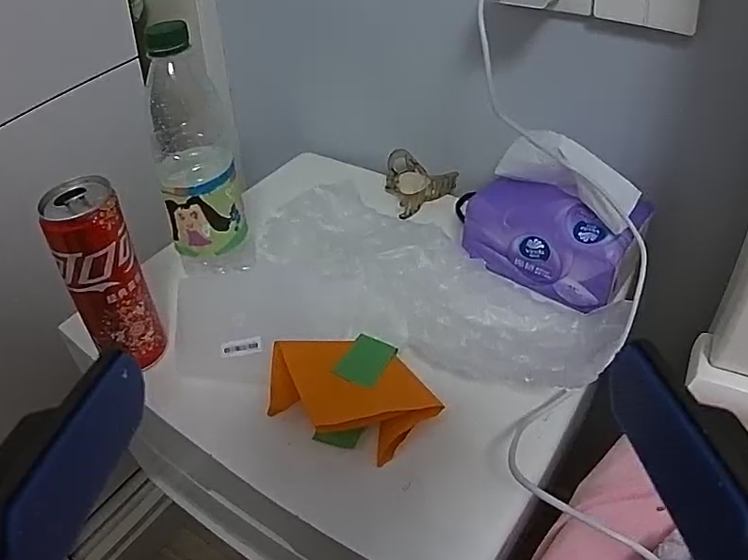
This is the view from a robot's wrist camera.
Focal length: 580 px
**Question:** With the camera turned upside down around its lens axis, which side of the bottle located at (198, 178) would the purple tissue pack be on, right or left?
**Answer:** Left.

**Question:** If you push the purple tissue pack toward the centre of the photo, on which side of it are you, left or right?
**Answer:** Right.

